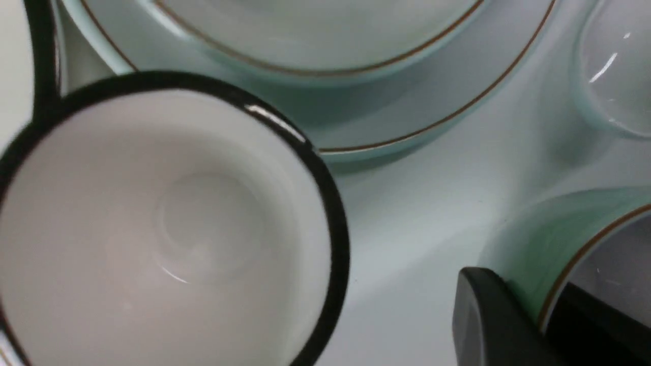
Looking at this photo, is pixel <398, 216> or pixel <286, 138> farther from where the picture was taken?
pixel <398, 216>
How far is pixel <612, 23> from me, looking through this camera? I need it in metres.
0.192 m
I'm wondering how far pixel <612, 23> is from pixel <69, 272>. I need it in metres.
0.216 m
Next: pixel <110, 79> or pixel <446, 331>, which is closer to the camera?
pixel <110, 79>
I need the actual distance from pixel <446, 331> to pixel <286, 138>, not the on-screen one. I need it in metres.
0.124 m
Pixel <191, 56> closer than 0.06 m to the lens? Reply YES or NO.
NO
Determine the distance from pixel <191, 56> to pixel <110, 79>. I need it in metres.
0.063 m
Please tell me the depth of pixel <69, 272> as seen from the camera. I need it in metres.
0.106 m
